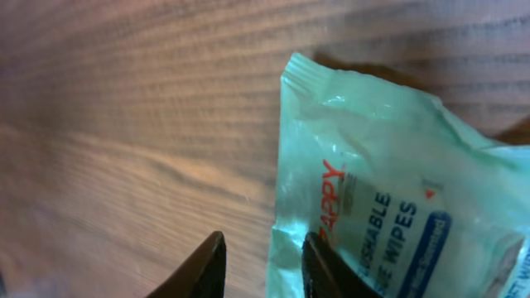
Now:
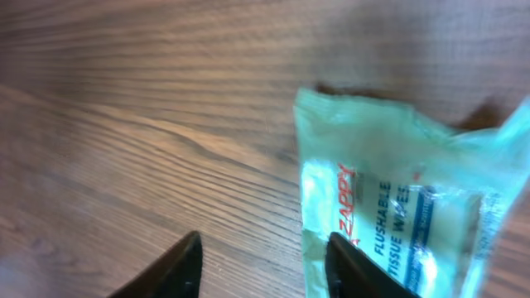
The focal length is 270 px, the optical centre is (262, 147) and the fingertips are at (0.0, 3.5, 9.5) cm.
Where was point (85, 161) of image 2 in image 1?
[70, 192]
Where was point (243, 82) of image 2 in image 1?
[217, 97]
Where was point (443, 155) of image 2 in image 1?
[474, 168]
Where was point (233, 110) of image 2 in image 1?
[209, 130]
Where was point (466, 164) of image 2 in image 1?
[506, 187]
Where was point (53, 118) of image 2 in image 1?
[37, 149]
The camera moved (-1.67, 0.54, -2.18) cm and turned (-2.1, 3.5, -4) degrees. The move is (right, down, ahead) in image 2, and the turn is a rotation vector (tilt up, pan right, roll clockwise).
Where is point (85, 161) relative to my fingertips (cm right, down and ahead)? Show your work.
Match in image 1: (70, 192)
Lens distortion: small
Corrected for the turn = (70, 192) rotated by (2.1, -3.5, 4) degrees = (43, 169)
Disparity in x = 43 - 85 = -42 px
Pixels from centre = 43 - 262 = -219 px
Depth = (focal length · move right - pixels from centre · move ahead) / disparity = (270 · (-1.67) - (-219) · (-2.18)) / (-42) = (-450.9 - 477.42) / (-42) = -928.32 / (-42) = 22.1 cm
Right of the camera = (x - centre x) · depth / focal length = (85 - 262) · 22.1 / 270 = -14.5 cm
Down from the camera = (y - centre y) · depth / focal length = (161 - 147) · 22.1 / 270 = 1.1 cm
Offset = (right, down, depth) - fingertips = (-14.5, 1.1, 22.1) - (0.0, 3.5, 9.5) = (-14.5, -2.4, 12.6) cm
Between the fingers? no
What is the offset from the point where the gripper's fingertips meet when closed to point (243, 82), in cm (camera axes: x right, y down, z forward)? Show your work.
Match in image 1: (217, 97)
Lens distortion: small
Corrected for the turn = (217, 97) rotated by (2.1, -3.5, 4) degrees = (203, 82)
Disparity in x = 203 - 243 = -40 px
Pixels from centre = 203 - 262 = -59 px
Depth = (focal length · move right - pixels from centre · move ahead) / disparity = (270 · (-1.67) - (-59) · (-2.18)) / (-40) = (-450.9 - 128.62) / (-40) = -579.52 / (-40) = 14.5 cm
Right of the camera = (x - centre x) · depth / focal length = (243 - 262) · 14.5 / 270 = -1.0 cm
Down from the camera = (y - centre y) · depth / focal length = (82 - 147) · 14.5 / 270 = -3.5 cm
Offset = (right, down, depth) - fingertips = (-1.0, -3.5, 14.5) - (0.0, 3.5, 9.5) = (-1.0, -7.0, 5.0) cm
Between the fingers? no
